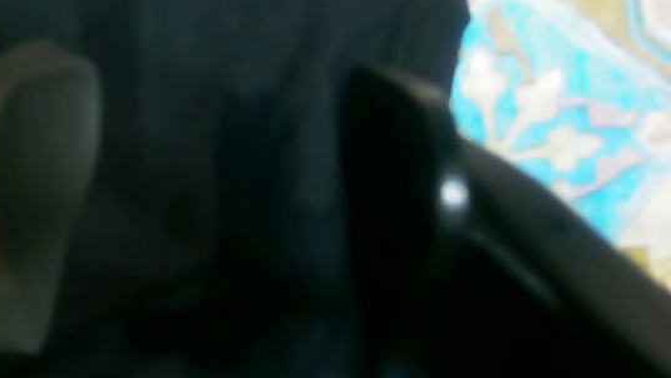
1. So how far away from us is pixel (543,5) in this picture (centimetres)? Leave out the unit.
22.3
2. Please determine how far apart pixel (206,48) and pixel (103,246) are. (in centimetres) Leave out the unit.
7.2
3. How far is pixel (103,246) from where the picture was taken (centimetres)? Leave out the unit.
21.4
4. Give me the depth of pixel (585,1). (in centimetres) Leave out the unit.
22.4
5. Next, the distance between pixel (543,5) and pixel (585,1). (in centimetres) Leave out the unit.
1.2
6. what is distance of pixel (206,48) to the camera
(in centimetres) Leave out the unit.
21.1
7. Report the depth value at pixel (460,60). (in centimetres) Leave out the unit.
22.3
